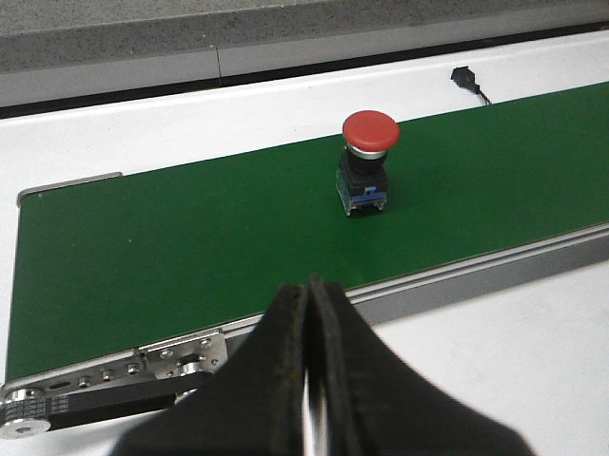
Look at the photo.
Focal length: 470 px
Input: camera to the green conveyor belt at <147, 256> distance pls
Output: 0.329 meters
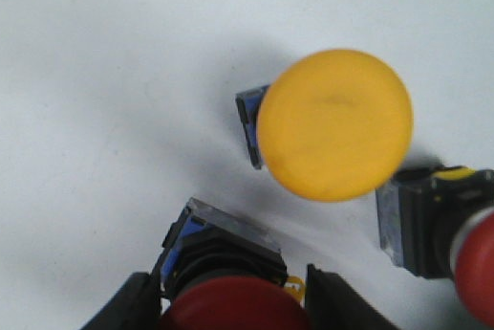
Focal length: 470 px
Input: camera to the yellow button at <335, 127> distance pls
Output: 0.112 meters
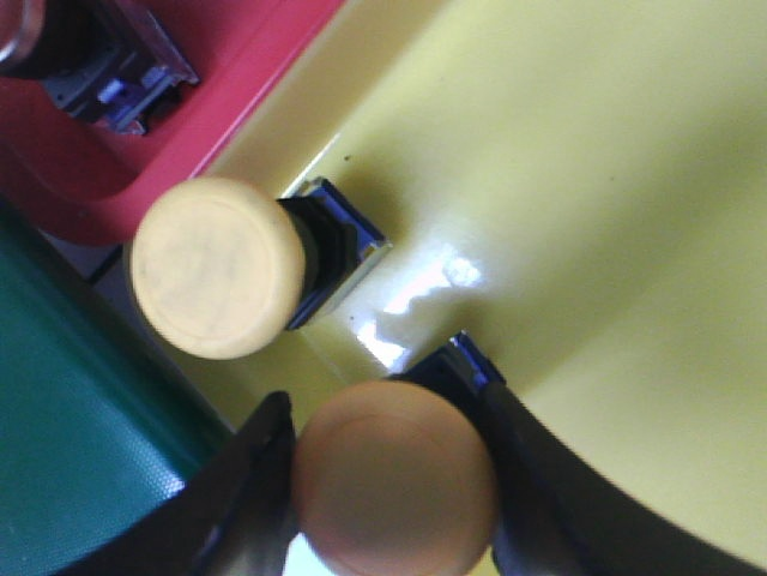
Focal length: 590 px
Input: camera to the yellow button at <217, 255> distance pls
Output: 0.121 meters
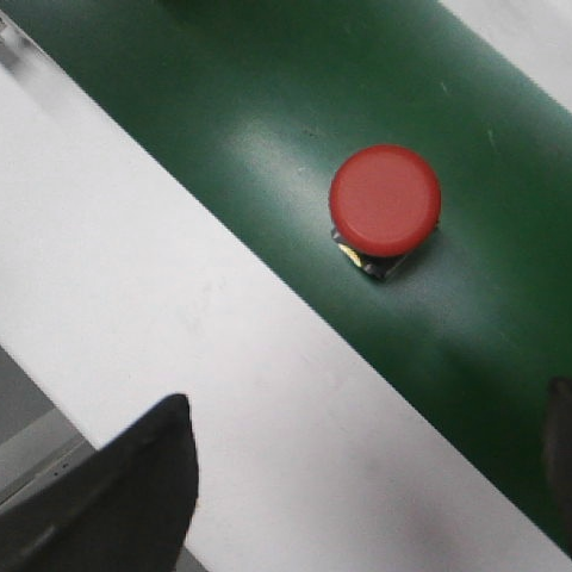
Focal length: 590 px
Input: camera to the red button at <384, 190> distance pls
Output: 0.185 meters
